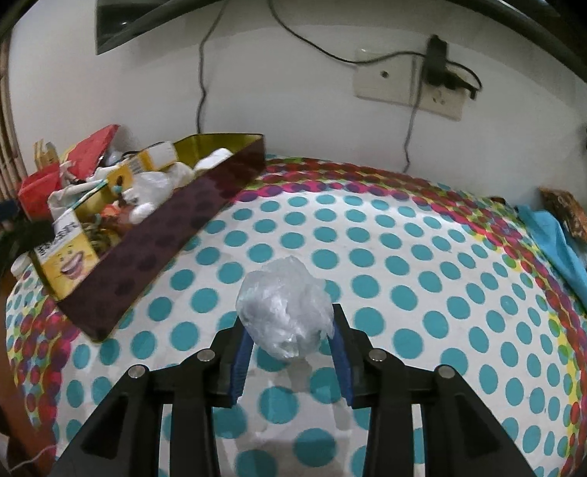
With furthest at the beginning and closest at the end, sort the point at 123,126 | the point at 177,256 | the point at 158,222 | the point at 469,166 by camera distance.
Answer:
the point at 123,126 → the point at 469,166 → the point at 177,256 → the point at 158,222

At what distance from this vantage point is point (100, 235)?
0.571 feet

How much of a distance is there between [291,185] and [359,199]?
93 mm

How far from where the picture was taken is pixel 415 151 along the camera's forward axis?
33.0 centimetres

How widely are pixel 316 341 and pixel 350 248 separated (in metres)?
0.136

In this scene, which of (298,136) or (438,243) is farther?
(298,136)

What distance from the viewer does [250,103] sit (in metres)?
0.369

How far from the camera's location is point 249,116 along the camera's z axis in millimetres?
386

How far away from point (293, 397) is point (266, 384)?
19 millimetres

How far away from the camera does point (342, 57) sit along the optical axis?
0.276m

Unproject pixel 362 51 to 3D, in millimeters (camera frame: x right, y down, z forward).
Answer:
(102, -277, 259)

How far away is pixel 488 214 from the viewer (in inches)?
10.74

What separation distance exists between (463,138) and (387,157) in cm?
13.9

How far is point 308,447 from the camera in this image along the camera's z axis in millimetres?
93

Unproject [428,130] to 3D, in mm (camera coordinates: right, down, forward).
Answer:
(211, -171, 301)

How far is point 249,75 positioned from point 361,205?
294 millimetres

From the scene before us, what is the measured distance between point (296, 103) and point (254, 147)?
12.1cm

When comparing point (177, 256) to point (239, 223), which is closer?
point (177, 256)

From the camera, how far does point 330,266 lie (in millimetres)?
201

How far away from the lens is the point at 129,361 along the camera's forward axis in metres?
0.126

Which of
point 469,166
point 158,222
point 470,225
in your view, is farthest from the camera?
point 469,166

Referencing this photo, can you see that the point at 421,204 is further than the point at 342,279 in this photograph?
Yes

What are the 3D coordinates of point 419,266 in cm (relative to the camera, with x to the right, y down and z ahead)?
(11.7, 2.5, 19.9)
